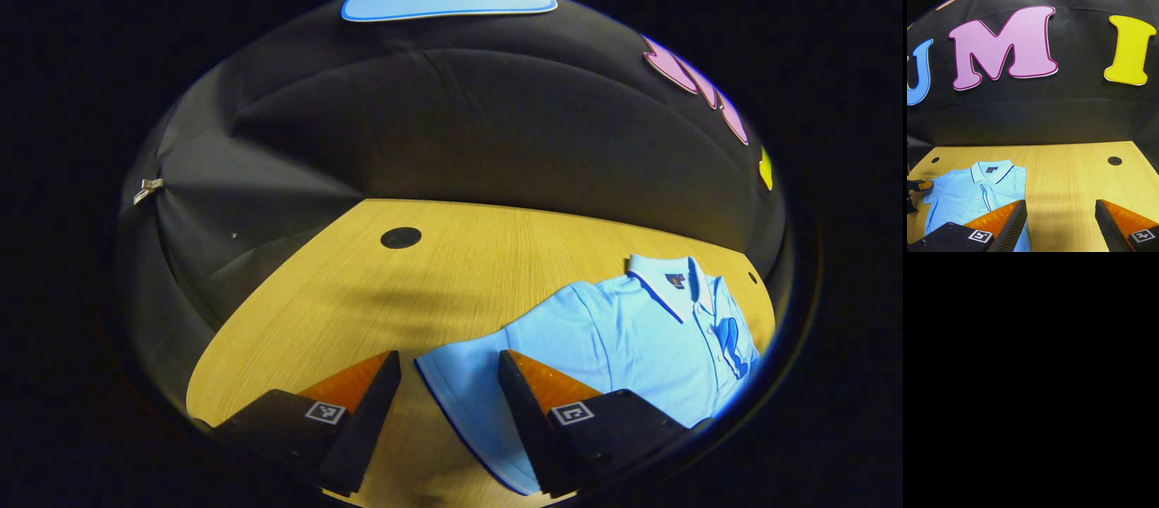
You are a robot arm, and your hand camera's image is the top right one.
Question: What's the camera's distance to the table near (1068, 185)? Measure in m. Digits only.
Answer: 0.368

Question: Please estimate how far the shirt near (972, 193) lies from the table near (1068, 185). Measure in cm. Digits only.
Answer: 31.2

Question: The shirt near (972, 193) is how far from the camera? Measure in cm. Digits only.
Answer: 38.1

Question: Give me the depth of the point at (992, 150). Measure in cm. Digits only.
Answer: 63.3

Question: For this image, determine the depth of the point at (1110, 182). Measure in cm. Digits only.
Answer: 33.9

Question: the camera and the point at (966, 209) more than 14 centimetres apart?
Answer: Yes.

